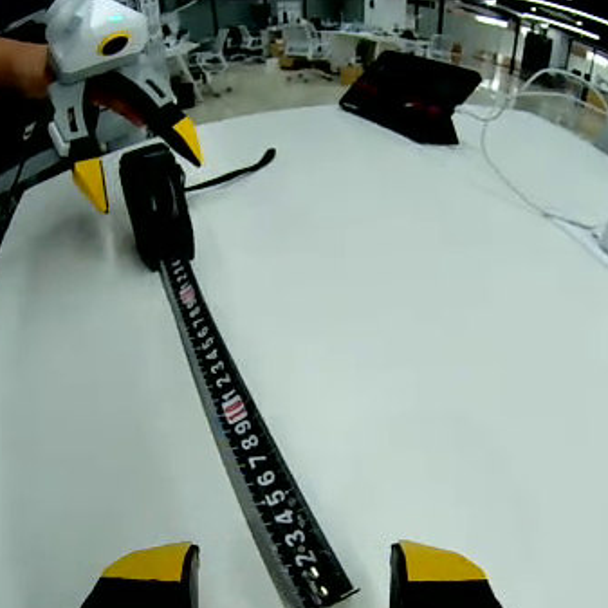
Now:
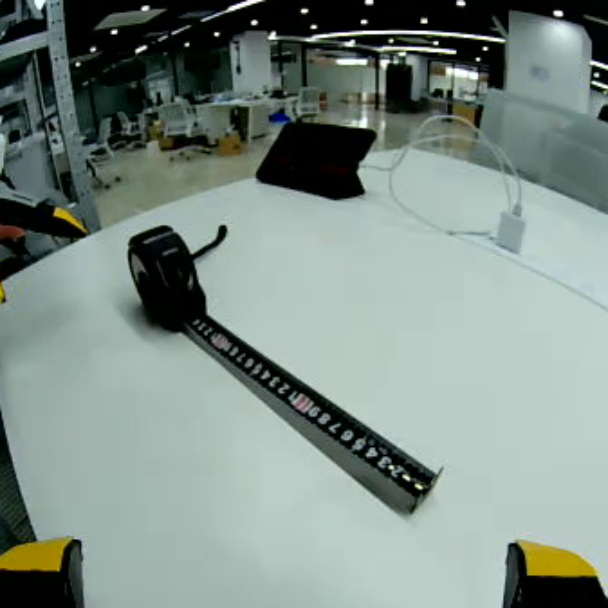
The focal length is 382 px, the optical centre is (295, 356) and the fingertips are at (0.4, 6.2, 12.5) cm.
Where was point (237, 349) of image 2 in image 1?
[198, 309]
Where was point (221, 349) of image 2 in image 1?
[184, 304]
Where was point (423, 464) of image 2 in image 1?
[341, 565]
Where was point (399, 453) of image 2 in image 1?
[318, 534]
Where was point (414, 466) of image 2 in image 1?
[330, 561]
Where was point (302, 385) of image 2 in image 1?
[241, 383]
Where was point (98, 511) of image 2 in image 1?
[0, 473]
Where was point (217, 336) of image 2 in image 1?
[187, 287]
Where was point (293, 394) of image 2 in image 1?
[229, 392]
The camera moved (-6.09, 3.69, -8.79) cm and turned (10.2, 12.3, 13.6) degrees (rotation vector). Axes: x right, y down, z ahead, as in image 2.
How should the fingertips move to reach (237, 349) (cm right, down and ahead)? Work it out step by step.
Match in image 1: (198, 309)
Lens distortion: small
Corrected for the turn = (198, 309) rotated by (-10.2, -12.3, -13.6) degrees = (104, 412)
Disparity in x = 104 - 237 = -133 px
Pixels from centre = 104 - 295 = -191 px
Depth = (focal length * move right - pixels from centre * move ahead) / disparity = (382 * (-6.09) - (-191) * (-8.79)) / (-133) = (-2326.38 - 1678.89) / (-133) = -4005.27 / (-133) = 30.1 cm
Right of the camera = (x - centre x) * depth / focal length = (237 - 295) * 30.1 / 382 = -4.6 cm
Down from the camera = (y - centre y) * depth / focal length = (349 - 356) * 30.1 / 382 = -0.6 cm
Offset = (right, down, depth) - fingertips = (-4.6, -0.6, 30.1) - (0.4, 6.2, 12.5) = (-5.0, -6.8, 17.6) cm
If I closed now, would that point be between the fingertips? no
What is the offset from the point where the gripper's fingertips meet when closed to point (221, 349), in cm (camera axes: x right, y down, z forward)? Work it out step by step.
Match in image 1: (184, 304)
Lens distortion: small
Corrected for the turn = (184, 304) rotated by (-10.2, -12.3, -13.6) degrees = (87, 411)
Disparity in x = 87 - 221 = -134 px
Pixels from centre = 87 - 295 = -208 px
Depth = (focal length * move right - pixels from centre * move ahead) / disparity = (382 * (-6.09) - (-208) * (-8.79)) / (-134) = (-2326.38 - 1828.32) / (-134) = -4154.7 / (-134) = 31.0 cm
Right of the camera = (x - centre x) * depth / focal length = (221 - 295) * 31.0 / 382 = -6.0 cm
Down from the camera = (y - centre y) * depth / focal length = (349 - 356) * 31.0 / 382 = -0.6 cm
Offset = (right, down, depth) - fingertips = (-6.0, -0.6, 31.0) - (0.4, 6.2, 12.5) = (-6.4, -6.8, 18.5) cm
If I closed now, would that point be between the fingertips? no
